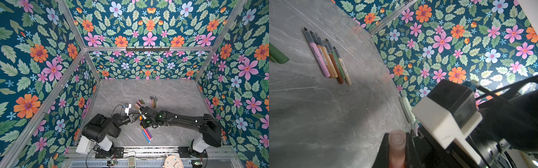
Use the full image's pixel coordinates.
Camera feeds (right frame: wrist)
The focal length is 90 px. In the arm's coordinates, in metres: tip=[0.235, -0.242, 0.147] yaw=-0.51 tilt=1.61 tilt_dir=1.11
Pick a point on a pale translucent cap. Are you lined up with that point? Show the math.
Pale translucent cap: pixel (397, 152)
Spot straight below the gripper: (397, 139)
Error right in the image ≈ -0.012 m
Error up in the image ≈ -0.022 m
Image right, in the arm's axes = (cos(yaw), sin(yaw)) = (cos(-0.51), sin(-0.51)) = (0.873, -0.488)
Image up, in the arm's axes = (-sin(yaw), cos(yaw)) = (0.488, 0.873)
Move = error right × image right + error up × image up = -0.012 × (0.873, -0.488) + (-0.022) × (0.488, 0.873) = (-0.021, -0.013) m
Goal = tip + move = (0.235, -0.242) + (-0.021, -0.013) = (0.214, -0.255) m
Length of the move = √((-0.021)² + (-0.013)²) = 0.025 m
Lined up (within 0.02 m)? 0.025 ≥ 0.02, so no
